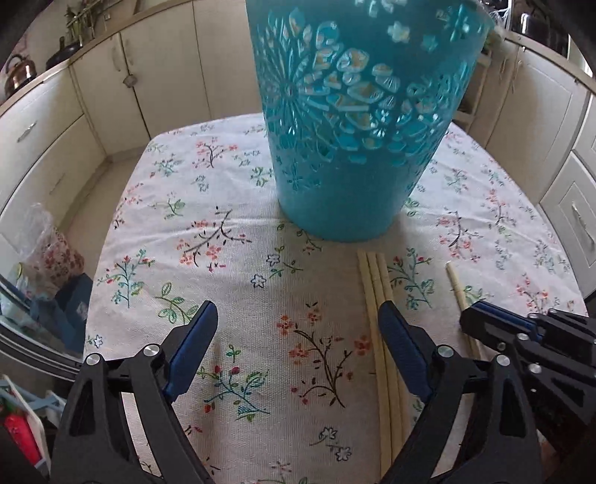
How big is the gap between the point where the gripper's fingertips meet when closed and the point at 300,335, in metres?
0.020

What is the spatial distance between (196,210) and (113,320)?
109 millimetres

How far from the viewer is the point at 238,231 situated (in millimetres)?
161

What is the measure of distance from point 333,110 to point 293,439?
5.97 inches

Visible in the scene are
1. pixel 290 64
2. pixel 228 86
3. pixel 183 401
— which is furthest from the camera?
pixel 228 86

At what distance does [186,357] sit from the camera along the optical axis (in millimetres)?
75

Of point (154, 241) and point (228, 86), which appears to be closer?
point (154, 241)

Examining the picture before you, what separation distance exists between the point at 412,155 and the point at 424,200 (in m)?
0.110

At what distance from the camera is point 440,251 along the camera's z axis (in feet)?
0.497

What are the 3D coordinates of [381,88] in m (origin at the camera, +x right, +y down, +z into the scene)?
(0.030, -0.054, 0.064)

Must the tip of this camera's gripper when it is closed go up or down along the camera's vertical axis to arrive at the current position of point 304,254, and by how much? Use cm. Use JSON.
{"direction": "up", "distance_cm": 2.7}

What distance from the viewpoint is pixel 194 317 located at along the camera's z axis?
3.70 inches

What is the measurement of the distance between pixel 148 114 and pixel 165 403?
3.987 ft

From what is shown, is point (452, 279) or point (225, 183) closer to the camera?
point (452, 279)

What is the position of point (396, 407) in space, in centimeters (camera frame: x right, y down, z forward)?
(5.4, 8.9, 9.1)

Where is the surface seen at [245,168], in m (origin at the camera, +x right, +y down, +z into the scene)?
(-0.048, -0.069, 0.203)

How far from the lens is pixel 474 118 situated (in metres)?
0.609

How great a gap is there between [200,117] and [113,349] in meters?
1.063

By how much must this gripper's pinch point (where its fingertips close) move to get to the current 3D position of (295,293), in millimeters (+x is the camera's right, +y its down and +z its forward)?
(0, -4, 4)

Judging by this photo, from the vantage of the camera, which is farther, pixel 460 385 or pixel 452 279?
pixel 452 279

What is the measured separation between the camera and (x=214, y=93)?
79.2 cm

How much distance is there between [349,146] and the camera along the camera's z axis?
0.091 meters

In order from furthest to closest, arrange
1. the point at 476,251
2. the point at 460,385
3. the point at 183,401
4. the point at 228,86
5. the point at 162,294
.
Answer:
the point at 228,86 → the point at 476,251 → the point at 162,294 → the point at 183,401 → the point at 460,385

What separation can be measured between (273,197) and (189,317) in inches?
4.35

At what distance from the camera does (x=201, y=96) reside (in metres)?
0.793

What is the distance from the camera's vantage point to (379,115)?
0.242 ft

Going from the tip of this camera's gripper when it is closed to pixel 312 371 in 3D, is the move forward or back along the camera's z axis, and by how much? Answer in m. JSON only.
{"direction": "back", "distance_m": 0.023}
